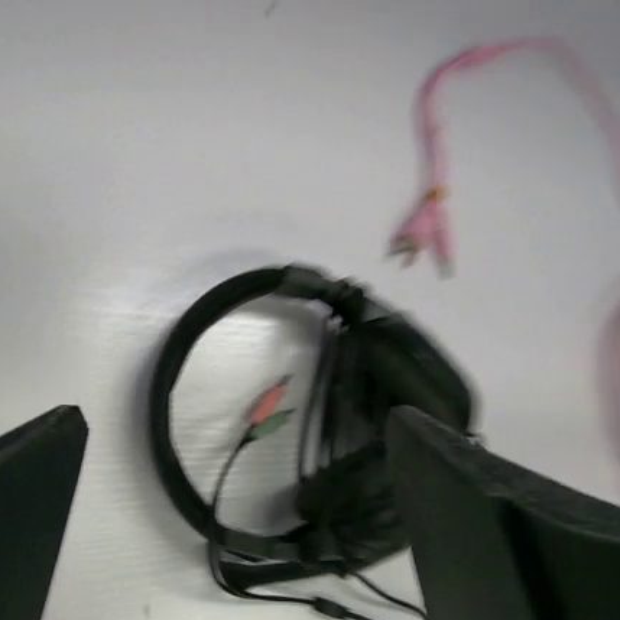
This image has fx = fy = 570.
How distant is the headphones near (x=375, y=390) from the gripper fingertips, in inches?
6.9 inches
